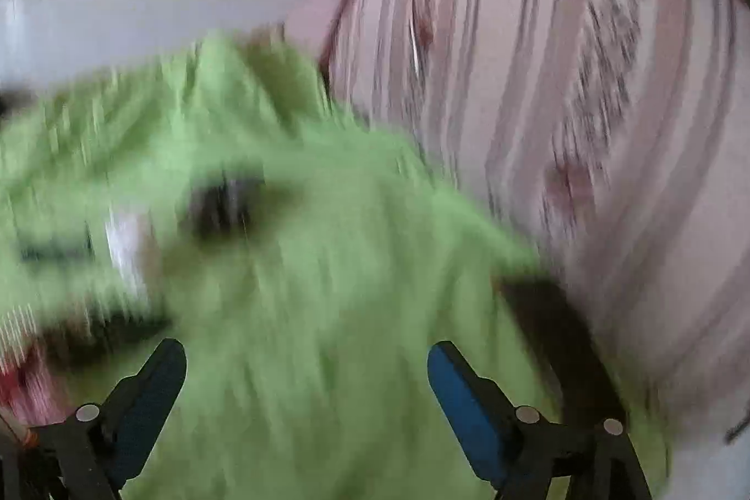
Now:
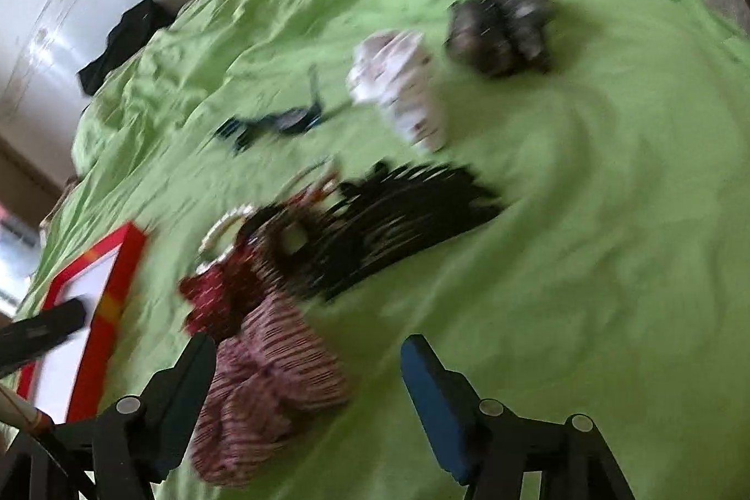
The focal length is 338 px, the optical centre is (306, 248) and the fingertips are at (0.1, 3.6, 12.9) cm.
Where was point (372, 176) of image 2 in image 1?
[112, 312]
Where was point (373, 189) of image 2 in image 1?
[109, 321]
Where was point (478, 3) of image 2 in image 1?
[207, 190]
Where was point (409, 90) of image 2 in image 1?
[136, 254]
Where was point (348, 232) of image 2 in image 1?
[91, 344]
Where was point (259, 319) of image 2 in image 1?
[44, 406]
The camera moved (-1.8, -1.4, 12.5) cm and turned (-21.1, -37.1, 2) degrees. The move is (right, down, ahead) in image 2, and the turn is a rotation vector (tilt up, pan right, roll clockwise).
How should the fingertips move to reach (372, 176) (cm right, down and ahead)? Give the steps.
Same point in image 1: (112, 312)
Lens distortion: too large to triangulate
Estimated depth ≈ 17.3 cm
Right of the camera ≈ 3.5 cm
Down from the camera ≈ -3.8 cm
From the fingertips = (right, down, depth) − fingertips = (3.5, -3.8, 17.3) − (0.1, 3.6, 12.9) = (3.4, -7.4, 4.4) cm
Between the fingers? no
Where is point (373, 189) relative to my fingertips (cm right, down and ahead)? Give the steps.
Same point in image 1: (109, 321)
Lens distortion: too large to triangulate
Estimated depth ≈ 17.1 cm
Right of the camera = (x − centre x) × depth / focal length = (373 − 306) × 17.1 / 338 = 3.4 cm
Down from the camera = (y − centre y) × depth / focal length = (189 − 248) × 17.1 / 338 = -3.0 cm
From the fingertips = (right, down, depth) − fingertips = (3.4, -3.0, 17.1) − (0.1, 3.6, 12.9) = (3.3, -6.6, 4.2) cm
Between the fingers? no
